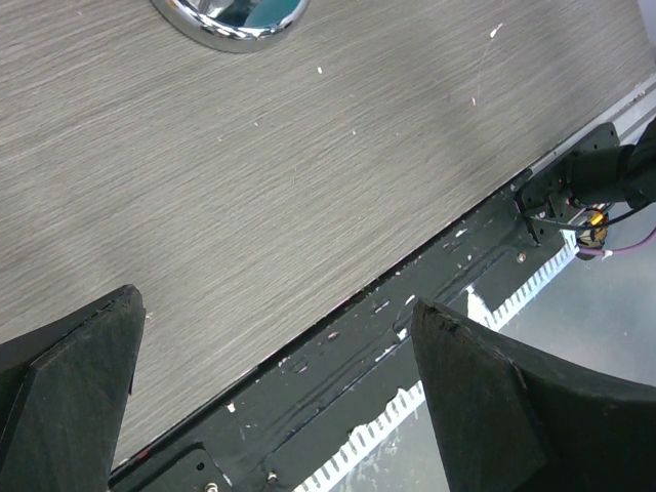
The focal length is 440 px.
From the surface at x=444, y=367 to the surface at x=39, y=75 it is 31.4 centimeters.
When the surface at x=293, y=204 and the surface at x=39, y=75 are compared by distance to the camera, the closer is the surface at x=39, y=75.
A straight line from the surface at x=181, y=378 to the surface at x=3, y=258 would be 15.0 centimeters long.
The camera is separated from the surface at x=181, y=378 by 33.0 centimeters.
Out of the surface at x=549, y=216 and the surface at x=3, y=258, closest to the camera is the surface at x=3, y=258.
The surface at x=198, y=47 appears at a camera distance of 33.7 centimeters.
